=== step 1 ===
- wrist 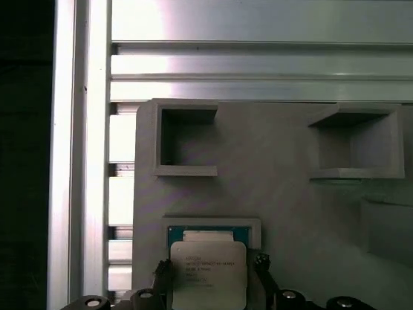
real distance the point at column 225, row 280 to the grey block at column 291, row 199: 2.5 inches
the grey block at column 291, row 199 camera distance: 7.3 inches
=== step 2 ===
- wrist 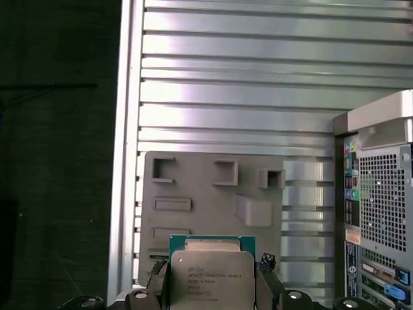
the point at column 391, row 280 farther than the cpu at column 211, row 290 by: 8.1 inches
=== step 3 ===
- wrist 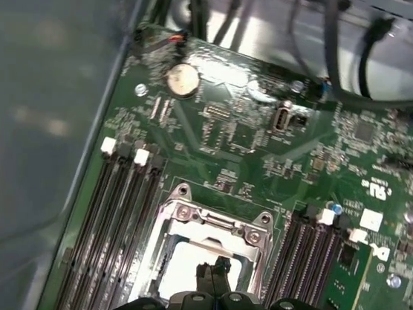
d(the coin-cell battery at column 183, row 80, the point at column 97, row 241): 4.6 inches
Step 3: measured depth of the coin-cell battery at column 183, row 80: 7.3 inches
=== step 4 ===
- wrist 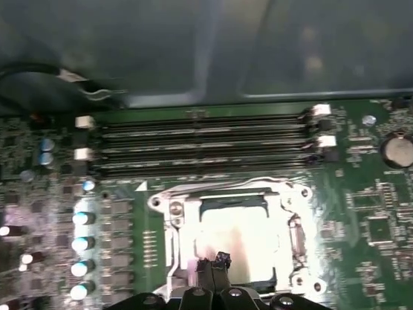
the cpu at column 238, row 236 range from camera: 6.9 inches
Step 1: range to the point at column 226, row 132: 7.4 inches
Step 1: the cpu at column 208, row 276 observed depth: 6.4 inches
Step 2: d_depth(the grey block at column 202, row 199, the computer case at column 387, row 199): 3.7 inches
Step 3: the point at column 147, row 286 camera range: 7.3 inches
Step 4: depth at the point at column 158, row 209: 7.2 inches
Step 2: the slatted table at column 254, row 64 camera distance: 19.1 inches
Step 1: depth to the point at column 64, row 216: 7.1 inches
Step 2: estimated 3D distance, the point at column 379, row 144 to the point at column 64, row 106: 49.4 inches
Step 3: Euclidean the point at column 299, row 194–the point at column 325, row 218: 0.9 inches
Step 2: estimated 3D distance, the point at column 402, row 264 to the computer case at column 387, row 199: 2.9 inches
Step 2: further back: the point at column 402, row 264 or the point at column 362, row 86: the point at column 362, row 86
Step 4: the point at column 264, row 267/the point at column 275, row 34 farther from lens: the point at column 264, row 267
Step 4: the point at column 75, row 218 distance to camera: 6.8 inches
